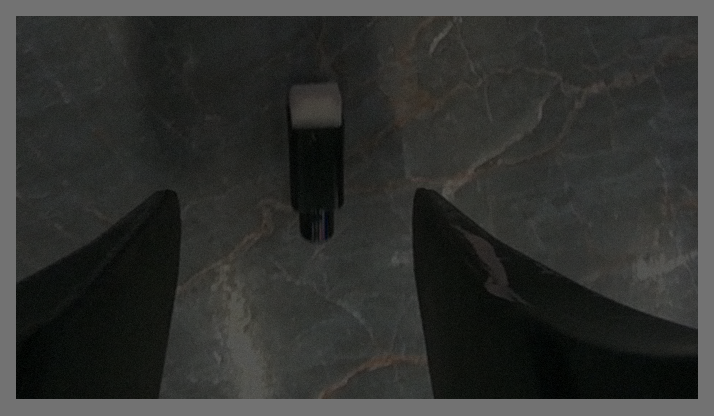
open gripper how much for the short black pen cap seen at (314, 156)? ~1.2 cm
